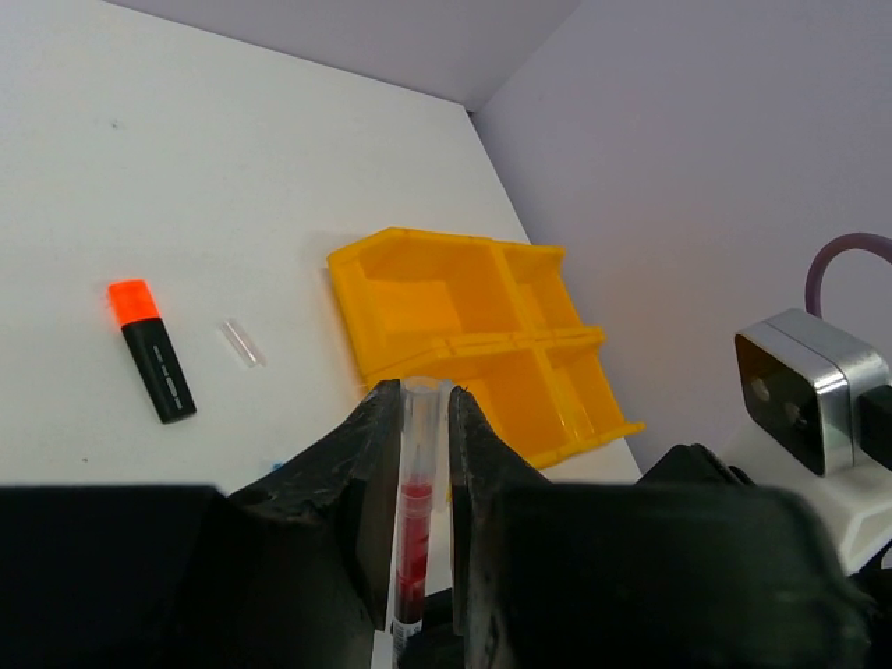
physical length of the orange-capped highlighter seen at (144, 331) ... 10 centimeters
